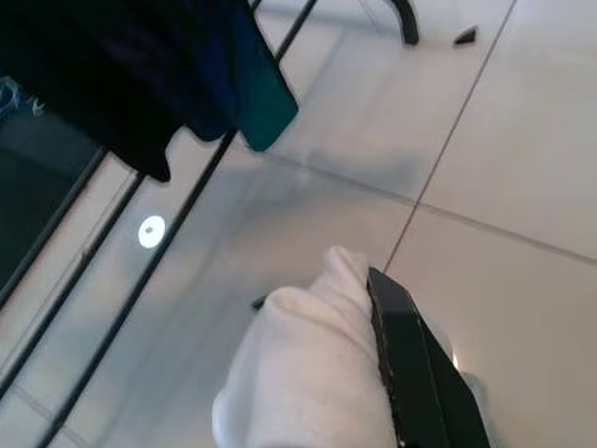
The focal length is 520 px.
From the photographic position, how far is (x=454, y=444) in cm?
6.6

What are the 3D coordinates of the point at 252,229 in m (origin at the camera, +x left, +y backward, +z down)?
(0.076, -0.845, 0.009)

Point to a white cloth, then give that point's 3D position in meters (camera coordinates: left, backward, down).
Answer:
(303, 392), at (-0.001, -0.072, 0.023)

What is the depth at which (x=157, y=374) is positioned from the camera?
779mm

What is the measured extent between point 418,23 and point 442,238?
41.5 cm

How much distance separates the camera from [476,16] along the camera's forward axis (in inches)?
34.31

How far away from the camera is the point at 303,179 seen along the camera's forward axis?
857 millimetres

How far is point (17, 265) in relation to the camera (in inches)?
40.35

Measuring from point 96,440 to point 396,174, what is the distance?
23.54 inches

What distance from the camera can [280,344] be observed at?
0.263 feet

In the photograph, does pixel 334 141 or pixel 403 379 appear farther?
pixel 334 141

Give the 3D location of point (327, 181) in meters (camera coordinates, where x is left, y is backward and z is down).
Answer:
(-0.047, -0.841, -0.070)

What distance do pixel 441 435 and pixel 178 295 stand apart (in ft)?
2.61

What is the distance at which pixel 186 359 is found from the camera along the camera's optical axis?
77.8cm

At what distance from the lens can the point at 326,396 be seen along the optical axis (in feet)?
0.23

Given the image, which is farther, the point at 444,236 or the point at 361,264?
the point at 444,236

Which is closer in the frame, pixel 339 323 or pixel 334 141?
pixel 339 323

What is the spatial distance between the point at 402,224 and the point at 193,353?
0.37m
